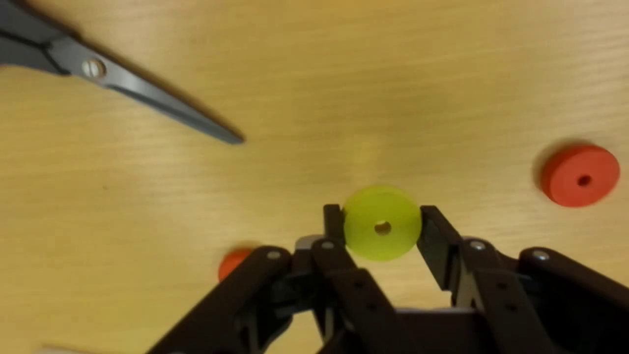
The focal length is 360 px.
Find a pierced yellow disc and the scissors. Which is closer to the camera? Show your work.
Pierced yellow disc: at (383, 214), depth ≈ 16.6 cm
Scissors: at (40, 47), depth ≈ 18.6 cm
Comparison: 16.6 < 18.6
Closer: pierced yellow disc
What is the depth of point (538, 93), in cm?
18.8
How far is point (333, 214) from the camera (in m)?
0.154
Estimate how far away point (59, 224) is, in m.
0.239
